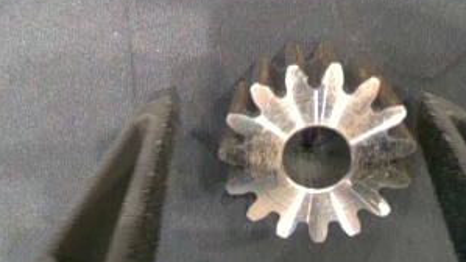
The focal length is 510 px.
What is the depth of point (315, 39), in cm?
12.2
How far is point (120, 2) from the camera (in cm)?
12.2
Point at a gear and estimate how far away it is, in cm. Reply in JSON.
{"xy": [314, 150], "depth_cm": 11.7}
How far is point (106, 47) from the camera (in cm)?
12.6
